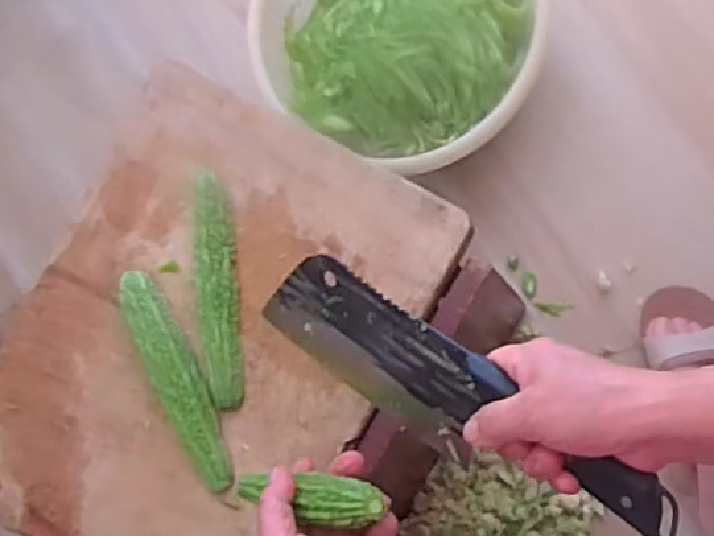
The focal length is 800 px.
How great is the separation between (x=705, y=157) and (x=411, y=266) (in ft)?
1.200

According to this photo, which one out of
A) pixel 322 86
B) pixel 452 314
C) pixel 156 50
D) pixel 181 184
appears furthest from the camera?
pixel 156 50

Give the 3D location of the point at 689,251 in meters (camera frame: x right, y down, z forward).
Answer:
(0.330, -0.017, 0.763)

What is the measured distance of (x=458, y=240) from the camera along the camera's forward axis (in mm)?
603

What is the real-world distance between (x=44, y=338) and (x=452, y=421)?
1.234 ft

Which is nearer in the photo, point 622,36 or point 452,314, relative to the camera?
point 452,314

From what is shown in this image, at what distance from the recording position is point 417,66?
0.788 meters

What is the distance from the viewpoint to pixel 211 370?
0.642 metres

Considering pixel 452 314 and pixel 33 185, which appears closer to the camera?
pixel 452 314

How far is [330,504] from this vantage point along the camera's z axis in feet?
1.568

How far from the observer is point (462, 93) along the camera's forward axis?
79.7 centimetres

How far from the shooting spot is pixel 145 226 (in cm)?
68.5

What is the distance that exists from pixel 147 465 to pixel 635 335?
0.458 m

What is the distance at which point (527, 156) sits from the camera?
843 mm

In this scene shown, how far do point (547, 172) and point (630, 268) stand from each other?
13.5 cm

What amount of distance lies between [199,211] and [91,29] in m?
0.444

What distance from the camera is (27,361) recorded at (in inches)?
27.70

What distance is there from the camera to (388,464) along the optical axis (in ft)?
2.615

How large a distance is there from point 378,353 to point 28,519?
35.1 centimetres

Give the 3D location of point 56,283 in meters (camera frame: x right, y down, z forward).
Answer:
(-0.235, 0.016, 0.701)

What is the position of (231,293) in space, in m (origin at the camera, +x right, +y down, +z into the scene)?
(-0.093, 0.022, 0.651)

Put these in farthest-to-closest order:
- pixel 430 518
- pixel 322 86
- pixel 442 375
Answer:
pixel 322 86 → pixel 430 518 → pixel 442 375

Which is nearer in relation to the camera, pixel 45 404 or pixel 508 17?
pixel 45 404
